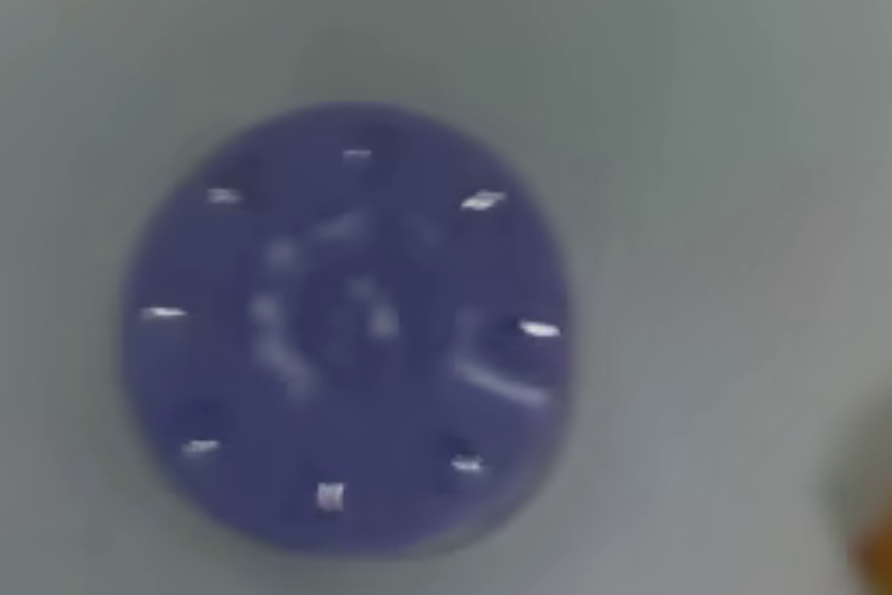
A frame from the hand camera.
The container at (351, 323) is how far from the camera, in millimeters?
343 millimeters

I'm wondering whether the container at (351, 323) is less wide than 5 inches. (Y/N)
Y

